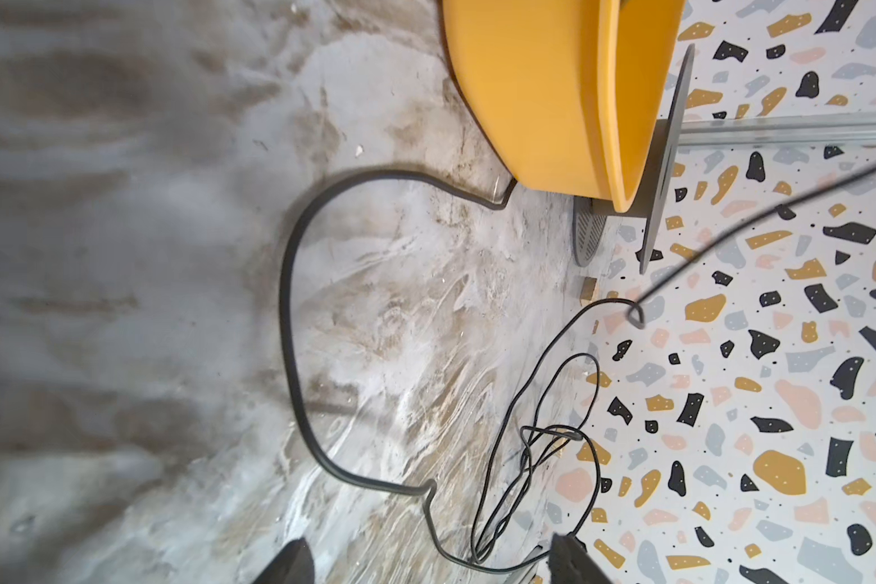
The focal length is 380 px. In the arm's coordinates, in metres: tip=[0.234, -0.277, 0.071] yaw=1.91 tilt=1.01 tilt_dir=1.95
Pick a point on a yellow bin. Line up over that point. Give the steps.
Yellow bin: pixel (558, 59)
Spot straight below the gripper: (270, 473)
Error right in the image: about 0.095 m
Error up in the image: about 0.114 m
Image right, in the arm's axes = (cos(yaw), sin(yaw)) = (cos(1.91), sin(1.91)) = (-0.333, 0.943)
Image up, in the arm's axes = (-sin(yaw), cos(yaw)) = (-0.943, -0.333)
Move = error right * image right + error up * image up = 0.095 * (-0.333, 0.943) + 0.114 * (-0.943, -0.333) = (-0.139, 0.052) m
Target = tip + move = (0.234, -0.277) + (-0.139, 0.052) = (0.095, -0.225) m
Distance to move = sqrt((-0.139)^2 + 0.052^2) = 0.148 m
Lined up before moving (within 0.02 m)? 0.148 >= 0.02, so no
